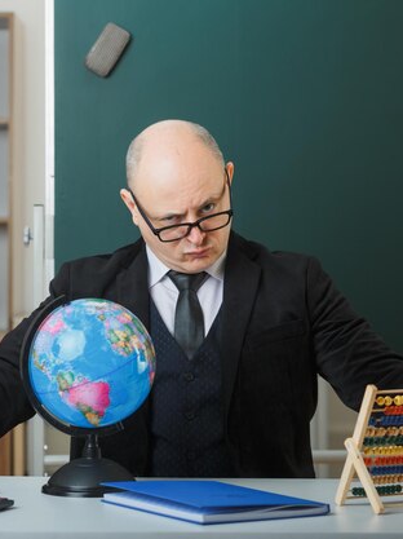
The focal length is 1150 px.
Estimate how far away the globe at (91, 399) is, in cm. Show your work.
Edge pixels: (87, 298), (87, 497)
Real size ~ 32.4 cm
Size in the image = 497 - 298 = 199 px
Distance = focal length * real size / size in the image = 1150 * 32.4 / 199 = 187.2 cm
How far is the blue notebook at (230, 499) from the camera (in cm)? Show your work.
Edge pixels: (103, 501), (323, 502)
Real size ~ 32.6 cm
Size in the image = sqrt((323 - 103)**2 + (502 - 501)**2) = 220 px
Distance = focal length * real size / size in the image = 1150 * 32.6 / 220 = 170.4 cm
